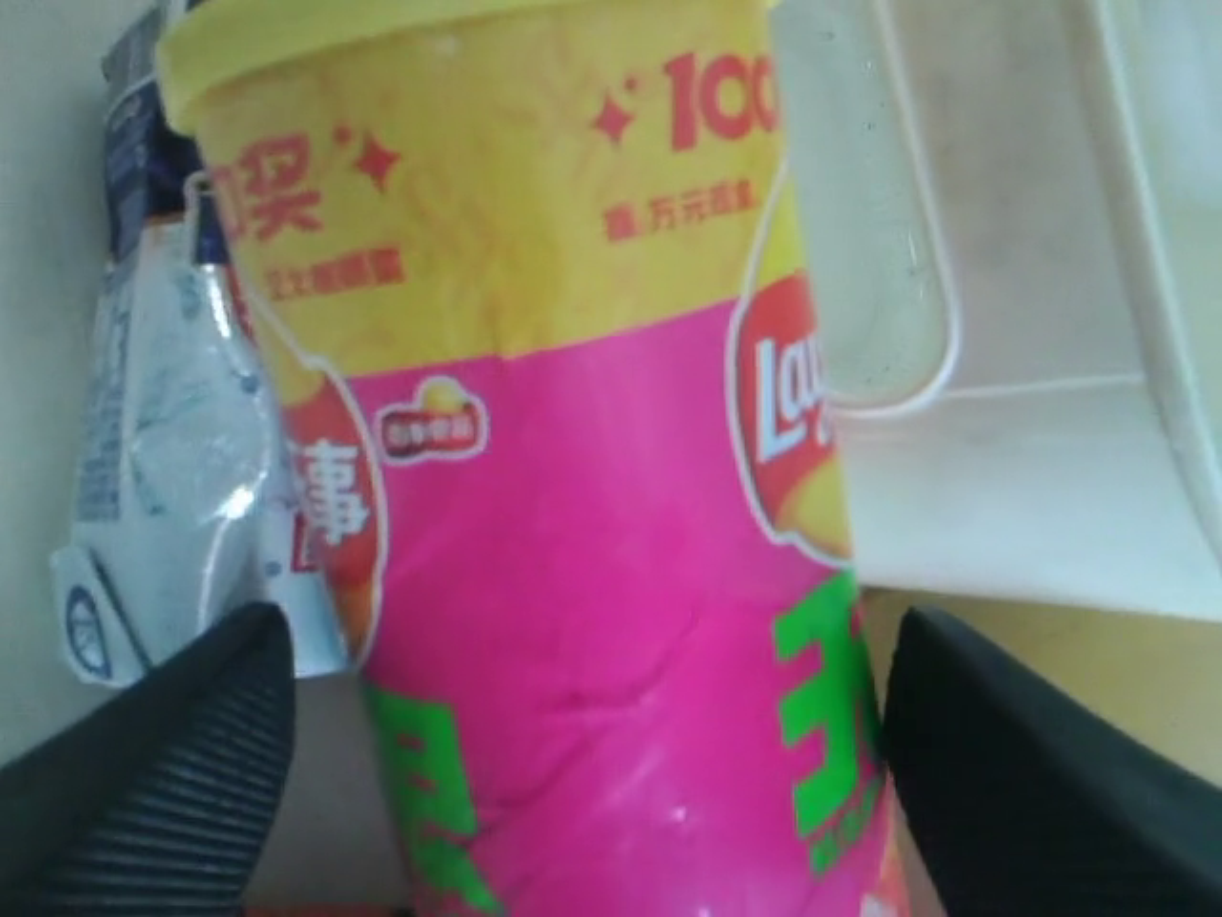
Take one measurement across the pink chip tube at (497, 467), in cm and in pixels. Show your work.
Actual span ≈ 6.0 cm
Edge pixels: (301, 498), (827, 416)
Apparent span = √((827 − 301)² + (498 − 416)²) = 532 px
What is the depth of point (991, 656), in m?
0.10
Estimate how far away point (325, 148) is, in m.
0.09
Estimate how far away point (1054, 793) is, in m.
0.08
